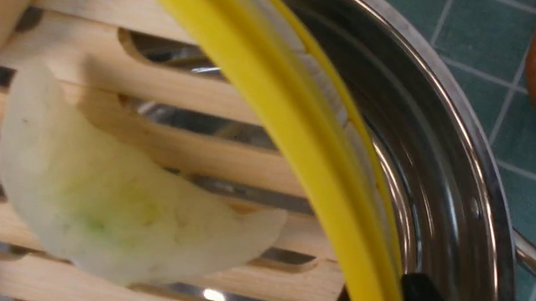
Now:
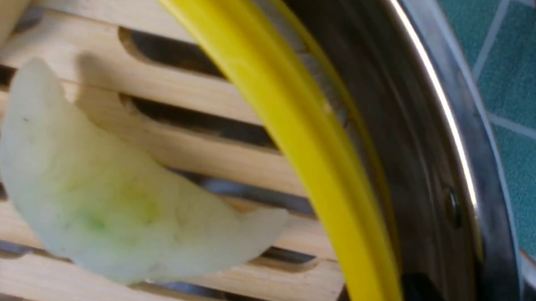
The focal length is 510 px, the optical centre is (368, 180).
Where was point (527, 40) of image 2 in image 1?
[526, 116]
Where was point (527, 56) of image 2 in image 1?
[527, 126]
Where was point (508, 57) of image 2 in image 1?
[514, 126]
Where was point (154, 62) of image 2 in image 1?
moved
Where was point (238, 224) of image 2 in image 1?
moved
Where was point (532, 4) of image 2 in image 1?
[527, 94]
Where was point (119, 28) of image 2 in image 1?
moved
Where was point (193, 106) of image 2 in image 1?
moved
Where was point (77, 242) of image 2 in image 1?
moved
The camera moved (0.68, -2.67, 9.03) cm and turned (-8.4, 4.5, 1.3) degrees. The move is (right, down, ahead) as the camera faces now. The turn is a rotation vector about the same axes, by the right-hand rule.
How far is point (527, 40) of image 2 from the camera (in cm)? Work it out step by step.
Match in image 1: (526, 116)
Lens distortion: small
Corrected for the turn = (526, 116) rotated by (8.4, -4.5, -1.3) degrees = (485, 37)
Shift in x = 485 − 527 = -42 px
Pixels from centre = 485 − 368 = 117 px
Depth = (focal length × move right − pixels from centre × move ahead) / shift = (510 × 0.68 − 117 × 9.03) / (-42) = (346.8 − 1056.51) / (-42) = -709.71 / (-42) = 16.9 cm
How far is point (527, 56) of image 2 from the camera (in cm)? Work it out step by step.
Match in image 1: (527, 126)
Lens distortion: small
Corrected for the turn = (527, 126) rotated by (8.4, -4.5, -1.3) degrees = (485, 47)
Shift in x = 485 − 527 = -42 px
Pixels from centre = 485 − 368 = 117 px
Depth = (focal length × move right − pixels from centre × move ahead) / shift = (510 × 0.68 − 117 × 9.03) / (-42) = (346.8 − 1056.51) / (-42) = -709.71 / (-42) = 16.9 cm
